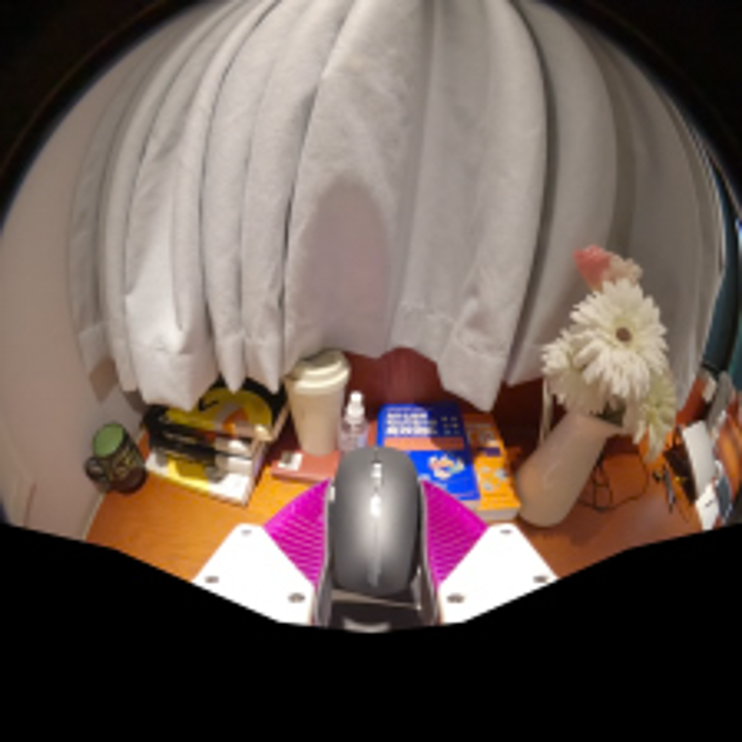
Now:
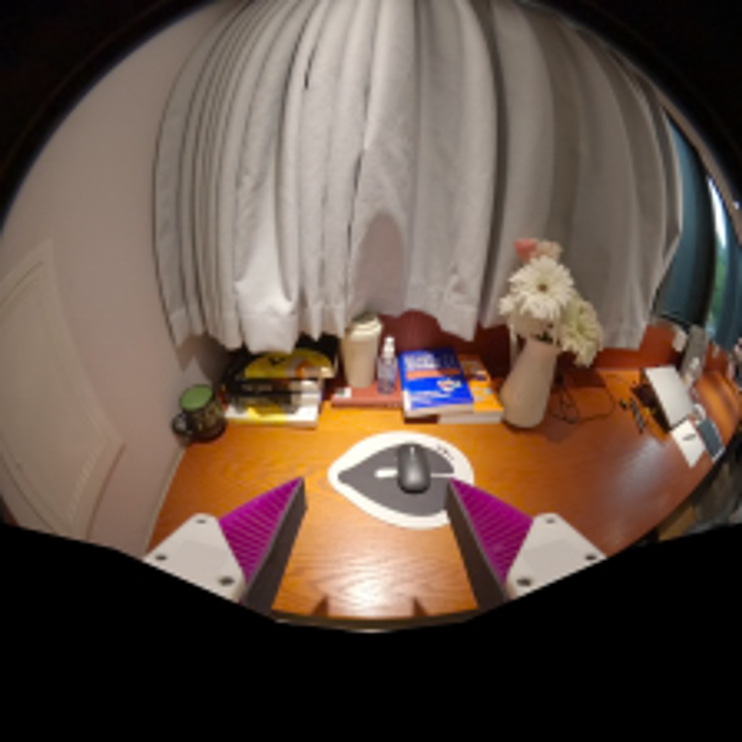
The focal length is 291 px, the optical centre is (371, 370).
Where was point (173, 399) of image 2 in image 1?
[89, 436]
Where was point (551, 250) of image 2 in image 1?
[629, 270]
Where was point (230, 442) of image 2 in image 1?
[147, 500]
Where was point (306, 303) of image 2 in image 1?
[214, 332]
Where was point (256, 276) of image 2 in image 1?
[147, 287]
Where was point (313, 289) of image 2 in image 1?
[222, 312]
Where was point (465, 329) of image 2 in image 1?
[482, 394]
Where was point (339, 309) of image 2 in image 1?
[266, 346]
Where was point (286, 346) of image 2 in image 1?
[182, 399]
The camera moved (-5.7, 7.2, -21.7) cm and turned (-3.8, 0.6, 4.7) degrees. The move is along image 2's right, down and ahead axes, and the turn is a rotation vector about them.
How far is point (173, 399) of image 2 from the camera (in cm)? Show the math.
Match in image 1: (89, 436)
Lens distortion: too large to triangulate
Estimated depth ≈ 50.2 cm
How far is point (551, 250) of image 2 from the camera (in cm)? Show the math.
Match in image 1: (629, 270)
Lens distortion: too large to triangulate
Estimated depth ≈ 40.3 cm
